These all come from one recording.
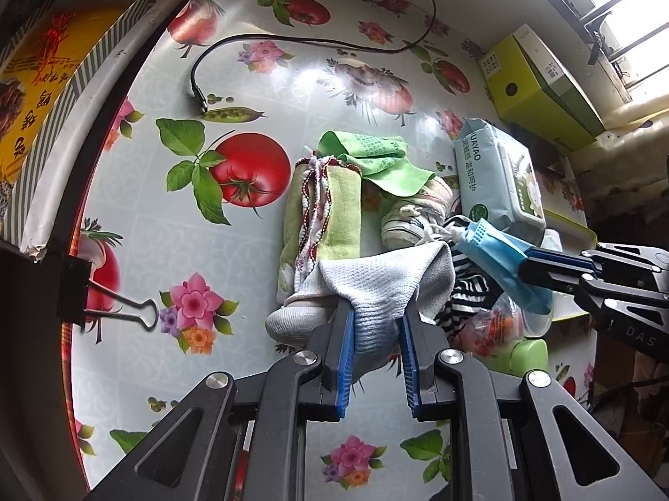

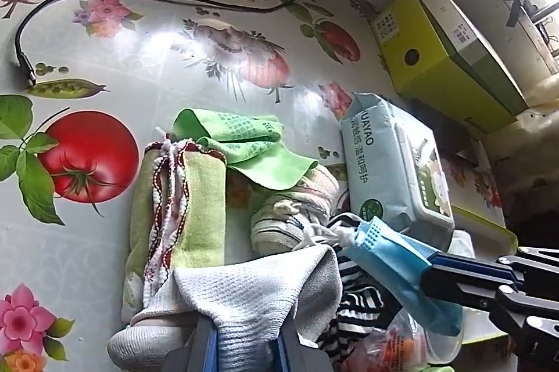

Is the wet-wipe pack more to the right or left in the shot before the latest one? Right.
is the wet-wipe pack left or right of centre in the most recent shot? Right.
